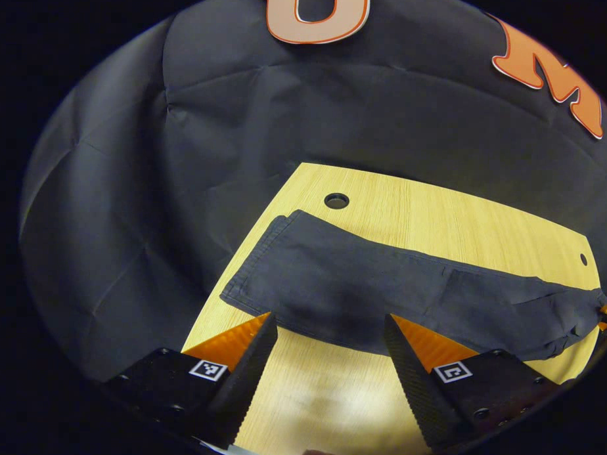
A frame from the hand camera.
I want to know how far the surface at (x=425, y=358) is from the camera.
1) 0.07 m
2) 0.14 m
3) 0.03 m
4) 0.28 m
1) 0.07 m
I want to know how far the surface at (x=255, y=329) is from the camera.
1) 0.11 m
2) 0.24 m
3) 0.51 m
1) 0.11 m
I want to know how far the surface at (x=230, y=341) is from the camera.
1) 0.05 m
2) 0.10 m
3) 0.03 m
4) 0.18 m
2) 0.10 m
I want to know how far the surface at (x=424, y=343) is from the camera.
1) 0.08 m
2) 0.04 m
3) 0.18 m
1) 0.08 m
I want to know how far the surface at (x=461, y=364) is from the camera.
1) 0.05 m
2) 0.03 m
1) 0.05 m
